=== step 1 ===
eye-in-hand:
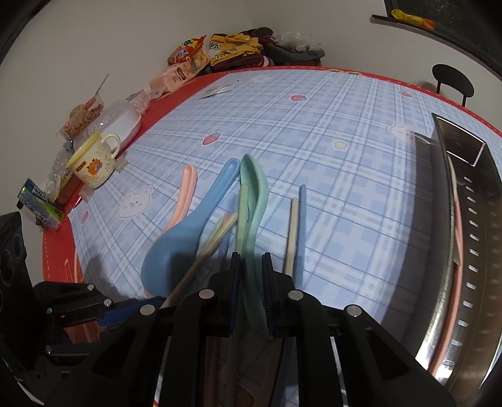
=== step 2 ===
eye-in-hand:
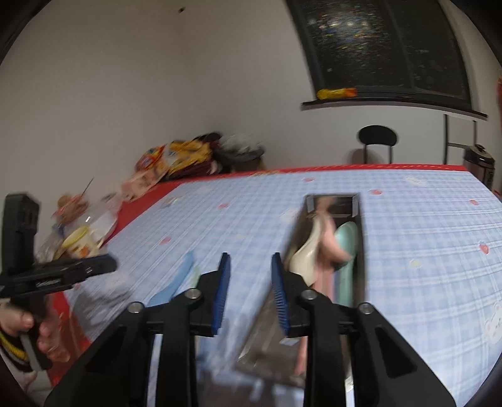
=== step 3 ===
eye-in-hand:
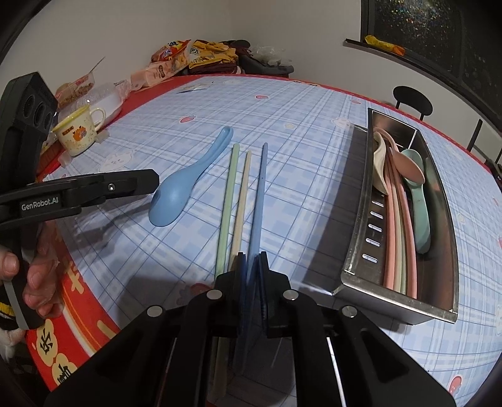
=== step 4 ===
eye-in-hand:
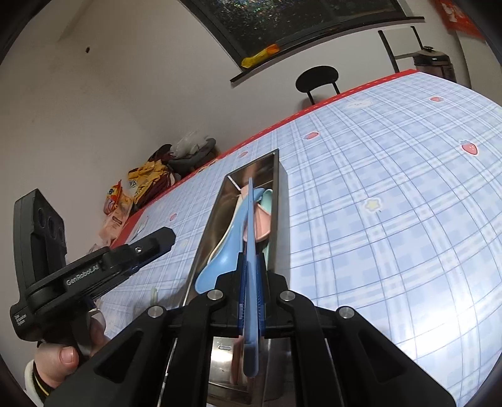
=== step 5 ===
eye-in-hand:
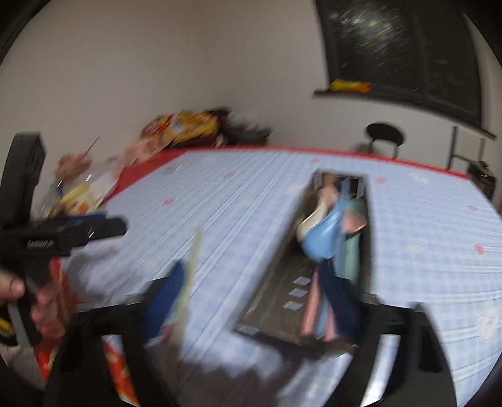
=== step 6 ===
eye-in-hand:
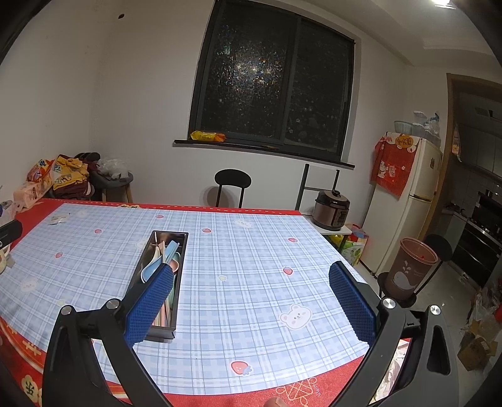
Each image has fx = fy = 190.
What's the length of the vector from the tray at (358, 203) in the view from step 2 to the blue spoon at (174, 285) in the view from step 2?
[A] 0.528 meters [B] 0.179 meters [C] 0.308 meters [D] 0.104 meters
[C]
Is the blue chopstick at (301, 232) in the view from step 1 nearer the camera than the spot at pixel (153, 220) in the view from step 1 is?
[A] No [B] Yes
[B]
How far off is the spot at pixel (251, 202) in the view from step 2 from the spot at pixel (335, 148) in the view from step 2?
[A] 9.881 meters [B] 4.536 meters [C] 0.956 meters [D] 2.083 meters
[C]
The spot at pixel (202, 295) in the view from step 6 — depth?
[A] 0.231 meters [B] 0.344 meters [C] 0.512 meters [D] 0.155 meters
[B]
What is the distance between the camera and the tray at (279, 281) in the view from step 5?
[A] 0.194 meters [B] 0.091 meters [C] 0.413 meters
[A]
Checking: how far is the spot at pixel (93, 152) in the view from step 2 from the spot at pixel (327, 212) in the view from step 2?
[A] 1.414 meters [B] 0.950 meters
[B]
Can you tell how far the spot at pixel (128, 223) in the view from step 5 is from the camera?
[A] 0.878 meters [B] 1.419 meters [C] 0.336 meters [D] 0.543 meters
[C]
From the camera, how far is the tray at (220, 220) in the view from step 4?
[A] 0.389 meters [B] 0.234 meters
[B]
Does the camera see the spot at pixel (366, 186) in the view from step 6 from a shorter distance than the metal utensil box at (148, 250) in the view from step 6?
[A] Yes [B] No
[B]
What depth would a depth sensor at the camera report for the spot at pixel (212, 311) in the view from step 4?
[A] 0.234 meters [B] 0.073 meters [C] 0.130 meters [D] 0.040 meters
[B]
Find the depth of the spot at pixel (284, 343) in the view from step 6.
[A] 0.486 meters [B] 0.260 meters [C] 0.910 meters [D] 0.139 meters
[B]
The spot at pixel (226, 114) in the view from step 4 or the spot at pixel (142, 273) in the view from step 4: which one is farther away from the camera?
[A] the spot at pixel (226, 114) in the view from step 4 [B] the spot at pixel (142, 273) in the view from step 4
[A]
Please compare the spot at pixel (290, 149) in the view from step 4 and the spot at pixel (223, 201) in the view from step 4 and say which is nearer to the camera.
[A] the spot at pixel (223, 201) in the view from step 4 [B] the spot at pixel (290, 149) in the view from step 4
[A]
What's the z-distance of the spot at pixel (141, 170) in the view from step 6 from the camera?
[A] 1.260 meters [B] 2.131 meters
[A]
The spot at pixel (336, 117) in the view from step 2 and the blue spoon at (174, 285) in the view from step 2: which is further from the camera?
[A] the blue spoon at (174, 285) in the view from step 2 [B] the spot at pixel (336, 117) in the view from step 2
[B]
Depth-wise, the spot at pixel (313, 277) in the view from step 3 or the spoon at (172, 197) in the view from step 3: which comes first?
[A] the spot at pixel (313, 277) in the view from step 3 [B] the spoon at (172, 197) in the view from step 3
[A]
